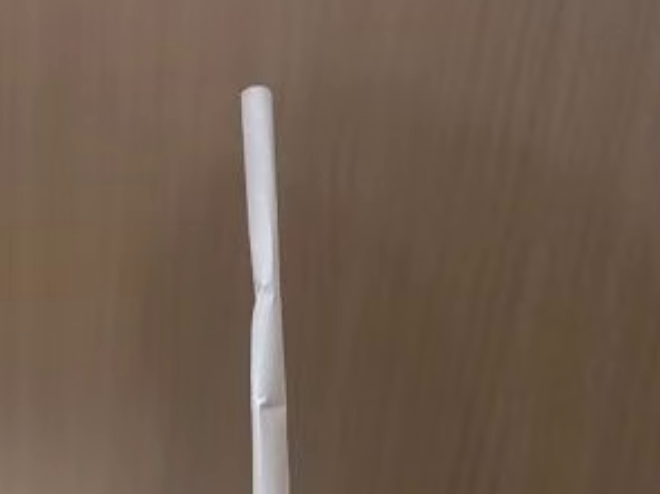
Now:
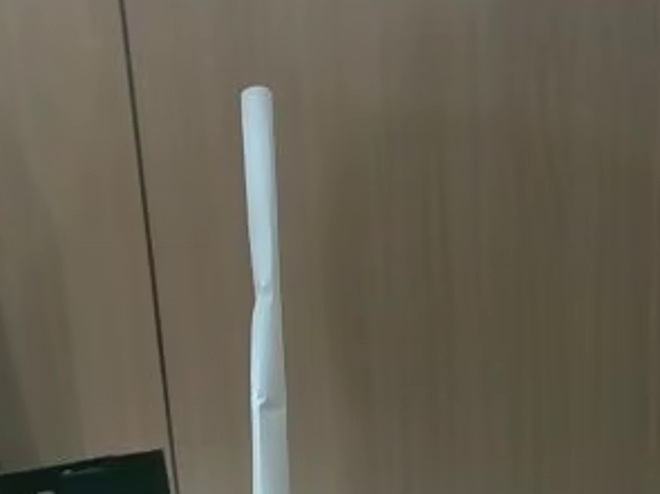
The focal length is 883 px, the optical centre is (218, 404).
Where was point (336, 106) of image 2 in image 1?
[151, 112]
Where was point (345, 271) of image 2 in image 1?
[139, 273]
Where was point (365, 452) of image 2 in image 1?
[136, 448]
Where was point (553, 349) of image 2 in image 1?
[315, 383]
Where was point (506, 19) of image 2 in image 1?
[316, 71]
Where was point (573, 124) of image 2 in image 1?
[360, 183]
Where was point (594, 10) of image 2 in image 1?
[391, 84]
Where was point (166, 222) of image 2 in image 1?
out of view
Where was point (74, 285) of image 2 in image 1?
out of view
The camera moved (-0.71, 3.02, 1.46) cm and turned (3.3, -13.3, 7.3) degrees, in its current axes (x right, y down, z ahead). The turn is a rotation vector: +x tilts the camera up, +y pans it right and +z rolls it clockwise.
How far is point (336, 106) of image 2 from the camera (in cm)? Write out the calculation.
Same point in image 1: (151, 112)
Lens distortion: small
Without the rotation = (151, 112) rotated by (-3.3, 13.3, -7.3) degrees = (323, 164)
Parallax in y = 164 − 106 = 58 px
Pixels from centre = 164 − 404 = -240 px
Depth = (focal length × move down − pixels from centre × move ahead) / parallax = (883 × 3.02 − (-240) × 1.46) / 58 = (2666.66 − (-350.4)) / 58 = 3017.06 / 58 = 52.0 cm
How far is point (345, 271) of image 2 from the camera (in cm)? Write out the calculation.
Same point in image 1: (139, 273)
Lens distortion: small
Without the rotation = (139, 273) rotated by (-3.3, 13.3, -7.3) degrees = (332, 322)
Parallax in y = 322 − 271 = 51 px
Pixels from centre = 322 − 404 = -82 px
Depth = (focal length × move down − pixels from centre × move ahead) / parallax = (883 × 3.02 − (-82) × 1.46) / 51 = (2666.66 − (-119.72)) / 51 = 2786.38 / 51 = 54.6 cm
